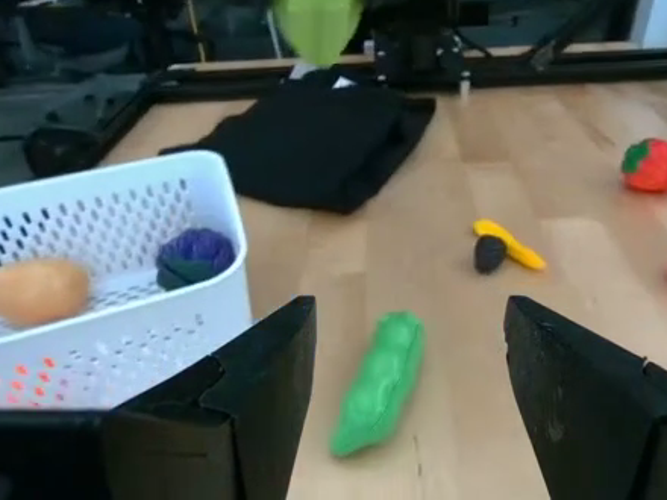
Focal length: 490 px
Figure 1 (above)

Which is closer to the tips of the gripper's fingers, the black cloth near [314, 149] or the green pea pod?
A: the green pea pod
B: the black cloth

A

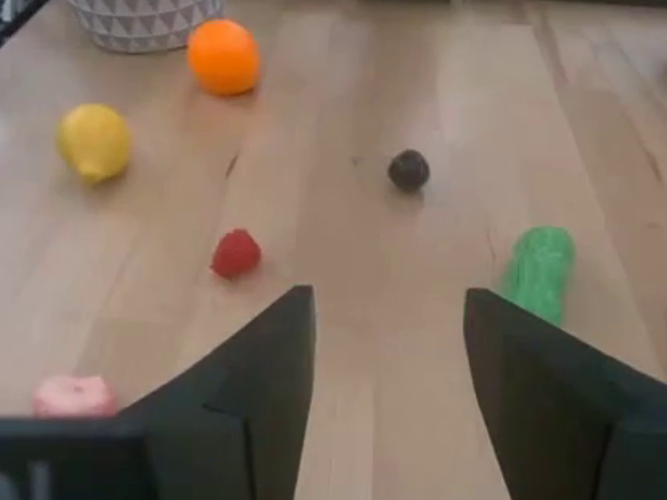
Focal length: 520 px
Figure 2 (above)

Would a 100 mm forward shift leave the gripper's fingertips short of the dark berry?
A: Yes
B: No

A

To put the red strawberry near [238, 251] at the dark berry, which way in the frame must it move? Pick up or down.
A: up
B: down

A

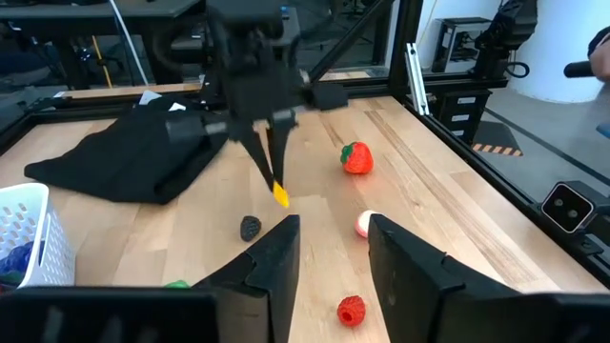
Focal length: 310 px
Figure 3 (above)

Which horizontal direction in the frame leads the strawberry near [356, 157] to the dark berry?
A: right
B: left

B

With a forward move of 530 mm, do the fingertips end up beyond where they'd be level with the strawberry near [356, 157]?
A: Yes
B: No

A

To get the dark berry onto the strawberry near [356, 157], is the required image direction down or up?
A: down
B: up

B

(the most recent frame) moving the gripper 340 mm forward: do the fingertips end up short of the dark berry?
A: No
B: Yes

A

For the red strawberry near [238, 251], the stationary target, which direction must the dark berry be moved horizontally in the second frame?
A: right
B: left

B

